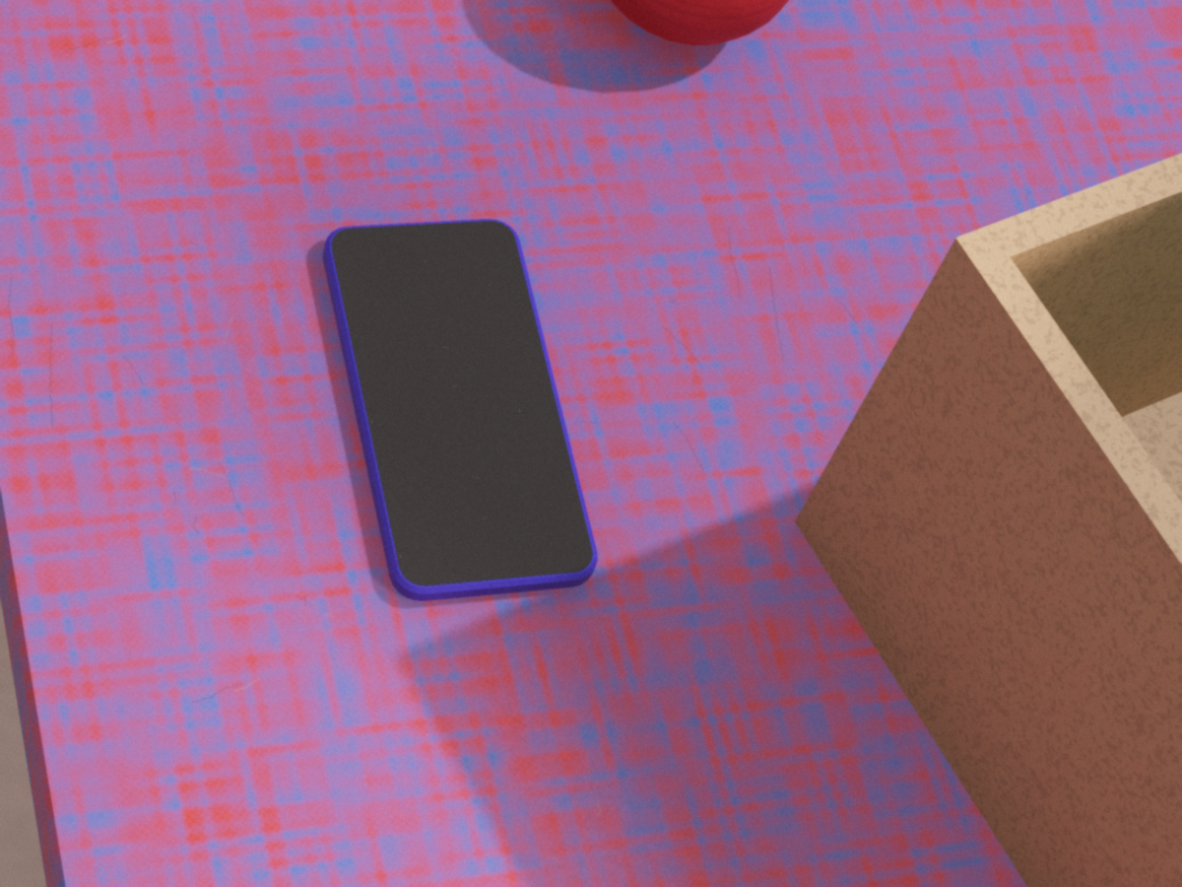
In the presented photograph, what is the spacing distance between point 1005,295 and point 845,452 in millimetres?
119

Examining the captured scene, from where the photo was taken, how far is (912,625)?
0.970m

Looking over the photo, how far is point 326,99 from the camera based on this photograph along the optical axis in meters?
1.064

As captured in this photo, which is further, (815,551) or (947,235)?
(947,235)

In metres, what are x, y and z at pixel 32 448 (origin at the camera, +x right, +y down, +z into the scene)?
(-0.181, 0.002, 0.964)

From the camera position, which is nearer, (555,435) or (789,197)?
(555,435)

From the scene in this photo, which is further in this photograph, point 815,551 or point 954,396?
point 815,551

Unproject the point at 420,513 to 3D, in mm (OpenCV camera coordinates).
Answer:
(-56, 23, 974)

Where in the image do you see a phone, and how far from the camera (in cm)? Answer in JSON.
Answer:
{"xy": [457, 410], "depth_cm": 99.8}

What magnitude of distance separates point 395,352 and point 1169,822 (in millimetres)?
304

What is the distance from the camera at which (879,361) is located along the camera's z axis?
3.474 feet

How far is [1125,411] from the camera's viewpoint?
1063mm

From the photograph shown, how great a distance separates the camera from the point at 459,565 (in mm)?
967

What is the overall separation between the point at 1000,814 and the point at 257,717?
0.791 ft

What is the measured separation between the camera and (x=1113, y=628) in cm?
87.1

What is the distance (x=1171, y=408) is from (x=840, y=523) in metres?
0.157

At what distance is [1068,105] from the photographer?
1.142 m

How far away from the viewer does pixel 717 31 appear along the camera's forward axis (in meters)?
1.080
